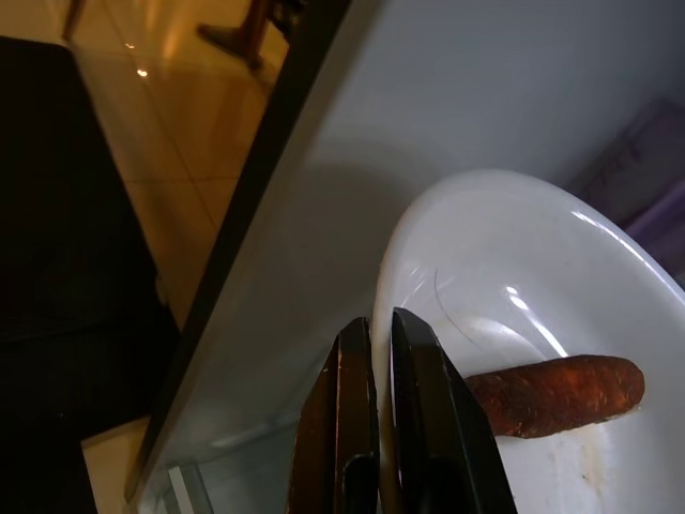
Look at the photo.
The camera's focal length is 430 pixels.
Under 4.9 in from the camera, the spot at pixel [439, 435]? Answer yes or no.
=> Yes
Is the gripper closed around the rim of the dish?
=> Yes, it is.
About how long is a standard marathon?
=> About 42.2 kilometres
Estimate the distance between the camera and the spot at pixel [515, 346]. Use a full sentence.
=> The camera sees the spot at pixel [515, 346] at a depth of 6.6 in.
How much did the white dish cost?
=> I can't tell its price from the photo.
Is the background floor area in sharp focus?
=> No, the floor in the background looks blurry.
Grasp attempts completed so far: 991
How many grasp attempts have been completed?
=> 991 grasp attempts have been completed.
